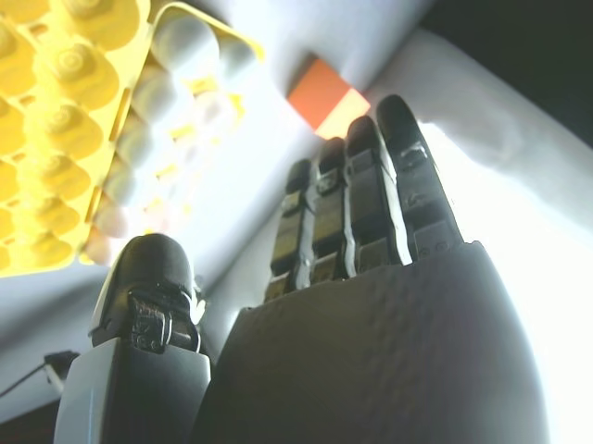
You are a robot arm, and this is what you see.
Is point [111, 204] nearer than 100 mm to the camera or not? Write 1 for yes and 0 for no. 0
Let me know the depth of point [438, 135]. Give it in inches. 19.6 in
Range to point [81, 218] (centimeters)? 20.8 cm
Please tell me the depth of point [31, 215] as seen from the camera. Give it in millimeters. 186 mm
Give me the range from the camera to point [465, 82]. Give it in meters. 0.473 m
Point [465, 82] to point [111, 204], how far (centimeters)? 51.1 cm
